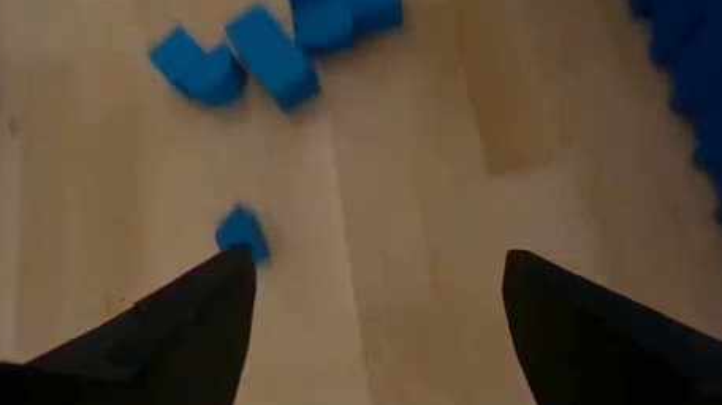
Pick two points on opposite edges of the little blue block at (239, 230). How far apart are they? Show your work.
Actual size ≈ 2.7 cm
Edge pixels: (221, 223), (265, 240)
Apparent size = √((265 - 221)² + (240 - 223)²) = 47 px
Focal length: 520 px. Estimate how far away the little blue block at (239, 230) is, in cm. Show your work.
Depth = focal length · actual size / apparent size = 520 · 2.7 / 47 = 29.9 cm
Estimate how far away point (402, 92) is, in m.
0.312
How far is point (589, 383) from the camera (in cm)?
7.5
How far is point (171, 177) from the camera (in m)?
0.324
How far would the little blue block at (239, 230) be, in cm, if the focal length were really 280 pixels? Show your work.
Depth = focal length · actual size / apparent size = 280 · 2.7 / 47 = 16.1 cm
